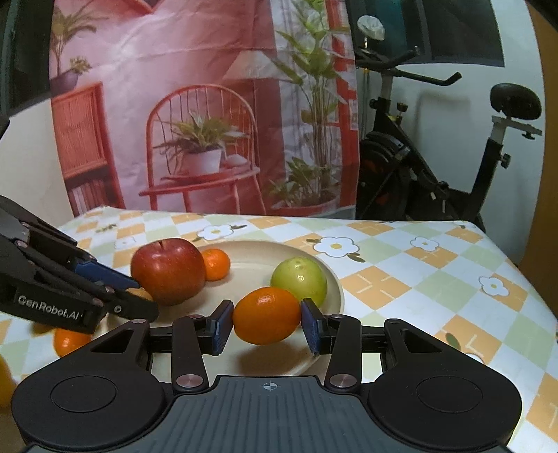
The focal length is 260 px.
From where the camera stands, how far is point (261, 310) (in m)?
0.13

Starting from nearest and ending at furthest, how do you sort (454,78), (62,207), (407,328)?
1. (407,328)
2. (454,78)
3. (62,207)

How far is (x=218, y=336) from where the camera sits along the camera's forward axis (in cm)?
10.2

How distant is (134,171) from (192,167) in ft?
0.70

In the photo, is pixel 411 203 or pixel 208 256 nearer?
pixel 208 256

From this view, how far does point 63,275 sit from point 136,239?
0.31 m

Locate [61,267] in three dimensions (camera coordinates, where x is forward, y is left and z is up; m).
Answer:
(0.112, 0.116, -0.013)

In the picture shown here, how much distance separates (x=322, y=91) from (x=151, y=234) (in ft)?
3.06

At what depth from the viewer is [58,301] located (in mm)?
87

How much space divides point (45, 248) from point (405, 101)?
5.190 feet

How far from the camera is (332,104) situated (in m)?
0.99

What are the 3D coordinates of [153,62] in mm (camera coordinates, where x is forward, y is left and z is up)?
(668, 387, 619)

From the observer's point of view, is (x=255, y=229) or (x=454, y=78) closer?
(x=255, y=229)

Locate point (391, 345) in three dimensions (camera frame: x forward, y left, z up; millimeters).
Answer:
(73, -40, -33)

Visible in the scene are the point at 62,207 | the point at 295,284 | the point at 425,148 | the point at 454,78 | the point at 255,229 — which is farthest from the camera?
the point at 425,148

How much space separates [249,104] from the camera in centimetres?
87.1

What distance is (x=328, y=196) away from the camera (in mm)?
1170

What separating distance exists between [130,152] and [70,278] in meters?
0.82

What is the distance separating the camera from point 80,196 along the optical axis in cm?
74.1

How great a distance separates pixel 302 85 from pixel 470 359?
3.599 ft

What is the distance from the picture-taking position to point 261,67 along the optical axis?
0.82 m

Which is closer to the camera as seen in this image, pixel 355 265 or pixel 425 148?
pixel 355 265

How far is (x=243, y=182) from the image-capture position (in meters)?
0.99
